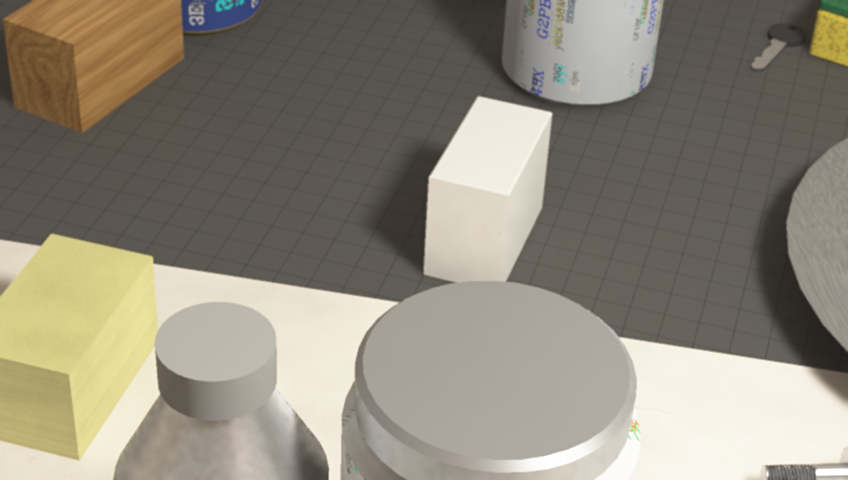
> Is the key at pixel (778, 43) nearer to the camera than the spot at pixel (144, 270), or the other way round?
spot at pixel (144, 270)
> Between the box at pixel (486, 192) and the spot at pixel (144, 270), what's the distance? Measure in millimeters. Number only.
136
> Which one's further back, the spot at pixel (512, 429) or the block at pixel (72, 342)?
block at pixel (72, 342)
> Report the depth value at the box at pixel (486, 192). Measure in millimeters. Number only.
636
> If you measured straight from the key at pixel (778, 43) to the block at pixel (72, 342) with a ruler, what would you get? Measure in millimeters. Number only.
426
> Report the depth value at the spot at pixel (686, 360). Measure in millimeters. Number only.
636
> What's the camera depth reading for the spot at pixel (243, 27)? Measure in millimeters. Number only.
826
